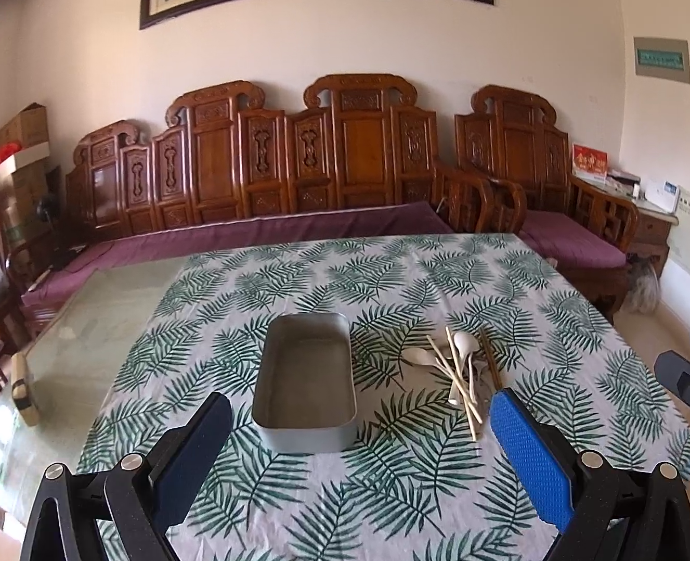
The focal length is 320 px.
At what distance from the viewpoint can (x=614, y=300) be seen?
1.06 metres

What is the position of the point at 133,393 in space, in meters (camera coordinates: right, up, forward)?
(-0.346, -0.173, 0.411)

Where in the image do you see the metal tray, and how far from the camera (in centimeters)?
[304,392], 41.9 centimeters

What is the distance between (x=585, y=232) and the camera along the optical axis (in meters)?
1.16

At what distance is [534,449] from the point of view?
0.240 ft

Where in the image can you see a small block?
(24,386)

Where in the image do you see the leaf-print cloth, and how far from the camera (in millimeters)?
[414,496], 279 millimeters

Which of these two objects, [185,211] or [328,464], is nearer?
[328,464]

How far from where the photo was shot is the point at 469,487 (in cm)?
27.9

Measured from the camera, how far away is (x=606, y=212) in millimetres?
1121

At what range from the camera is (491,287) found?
628mm

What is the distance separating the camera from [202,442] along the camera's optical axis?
87 mm

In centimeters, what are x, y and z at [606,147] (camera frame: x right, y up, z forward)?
(158.5, 86.9, 135.0)

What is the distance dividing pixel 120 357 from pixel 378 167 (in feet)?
4.14

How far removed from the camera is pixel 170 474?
6.5 centimetres

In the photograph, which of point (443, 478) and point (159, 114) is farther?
point (159, 114)

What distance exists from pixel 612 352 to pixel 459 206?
32.45 inches

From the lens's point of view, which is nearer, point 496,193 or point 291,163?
point 496,193

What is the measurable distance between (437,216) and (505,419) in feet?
4.17

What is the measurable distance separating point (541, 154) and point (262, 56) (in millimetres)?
1472
